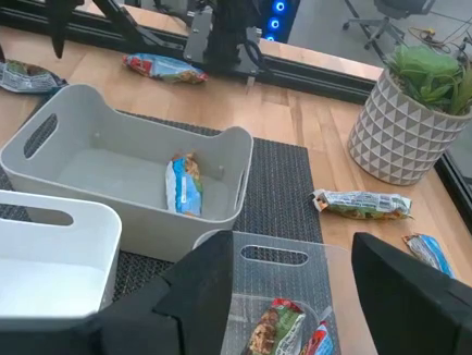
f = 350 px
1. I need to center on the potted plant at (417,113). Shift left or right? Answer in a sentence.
For the potted plant at (417,113), it's right.
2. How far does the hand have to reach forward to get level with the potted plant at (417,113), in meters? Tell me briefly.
About 0.346 meters.
